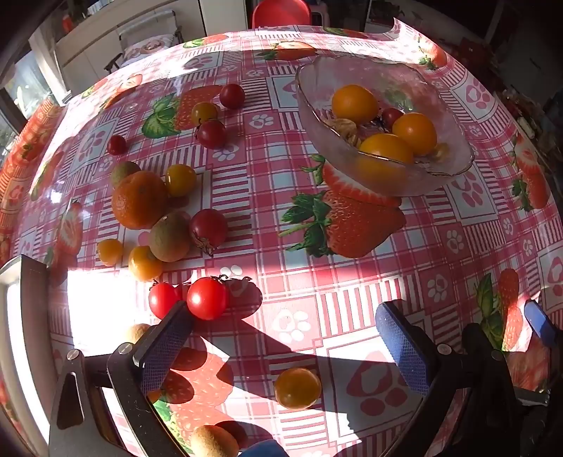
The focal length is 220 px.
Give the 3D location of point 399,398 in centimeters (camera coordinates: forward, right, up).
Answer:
(10.0, 7.7, -10.5)

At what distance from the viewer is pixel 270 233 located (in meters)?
0.137

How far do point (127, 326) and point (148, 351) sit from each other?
81 mm

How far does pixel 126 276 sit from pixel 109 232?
0.149ft

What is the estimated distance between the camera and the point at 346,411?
0.100 metres

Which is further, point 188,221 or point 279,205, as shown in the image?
point 279,205

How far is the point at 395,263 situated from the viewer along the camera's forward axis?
5.16 inches

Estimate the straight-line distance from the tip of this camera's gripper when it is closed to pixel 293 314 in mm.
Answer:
14

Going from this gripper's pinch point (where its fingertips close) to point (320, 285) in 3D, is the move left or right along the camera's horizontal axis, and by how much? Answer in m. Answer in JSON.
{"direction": "right", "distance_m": 0.022}

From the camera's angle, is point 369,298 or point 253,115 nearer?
point 369,298

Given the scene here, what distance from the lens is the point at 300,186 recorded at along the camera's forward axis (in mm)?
149

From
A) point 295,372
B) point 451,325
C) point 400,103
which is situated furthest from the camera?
point 400,103

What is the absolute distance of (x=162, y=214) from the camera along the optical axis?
13.1 centimetres

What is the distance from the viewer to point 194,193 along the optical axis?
0.147 meters

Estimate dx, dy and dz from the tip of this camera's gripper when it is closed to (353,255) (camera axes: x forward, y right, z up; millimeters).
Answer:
(2, 44, 25)

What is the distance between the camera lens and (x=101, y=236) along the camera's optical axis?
0.137 m

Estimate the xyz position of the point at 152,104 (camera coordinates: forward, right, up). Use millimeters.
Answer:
(191, -161, 166)

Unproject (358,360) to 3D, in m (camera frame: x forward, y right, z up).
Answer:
(0.111, 0.045, -0.073)

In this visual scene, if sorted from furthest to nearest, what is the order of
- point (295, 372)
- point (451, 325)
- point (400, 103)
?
point (400, 103) > point (451, 325) > point (295, 372)

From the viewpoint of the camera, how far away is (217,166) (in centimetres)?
15.5

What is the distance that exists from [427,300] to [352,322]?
58 millimetres

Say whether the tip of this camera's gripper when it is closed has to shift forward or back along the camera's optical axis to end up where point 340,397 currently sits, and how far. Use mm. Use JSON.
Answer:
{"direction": "back", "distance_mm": 27}

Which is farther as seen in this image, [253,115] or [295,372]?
[253,115]

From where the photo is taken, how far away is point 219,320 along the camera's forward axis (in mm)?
119

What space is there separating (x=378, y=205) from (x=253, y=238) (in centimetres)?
9.1

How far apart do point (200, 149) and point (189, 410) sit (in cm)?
19.6

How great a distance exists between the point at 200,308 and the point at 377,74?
23.7cm
